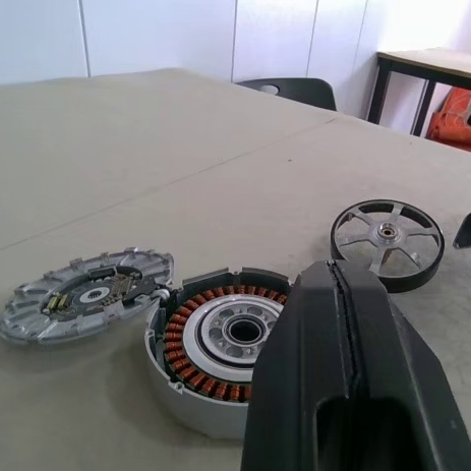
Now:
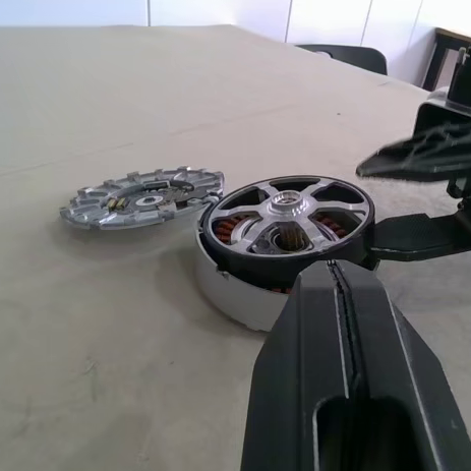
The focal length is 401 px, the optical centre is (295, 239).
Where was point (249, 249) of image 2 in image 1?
[204, 348]
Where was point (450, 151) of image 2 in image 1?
moved
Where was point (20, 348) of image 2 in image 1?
out of view
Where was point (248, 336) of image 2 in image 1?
[211, 445]
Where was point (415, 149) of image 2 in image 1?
moved
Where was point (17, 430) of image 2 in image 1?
out of view
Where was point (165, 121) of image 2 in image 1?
[110, 188]
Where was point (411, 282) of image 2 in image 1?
hidden
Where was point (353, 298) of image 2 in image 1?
on the gripper
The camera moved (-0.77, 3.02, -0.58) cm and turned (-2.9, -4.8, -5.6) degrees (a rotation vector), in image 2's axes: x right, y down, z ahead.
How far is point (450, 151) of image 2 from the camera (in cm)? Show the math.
In image 1: it moved, so can't triangulate
Depth ≈ 17.0 cm
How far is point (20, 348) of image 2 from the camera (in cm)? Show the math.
In image 1: out of view, so can't triangulate
Depth ≈ 14.8 cm
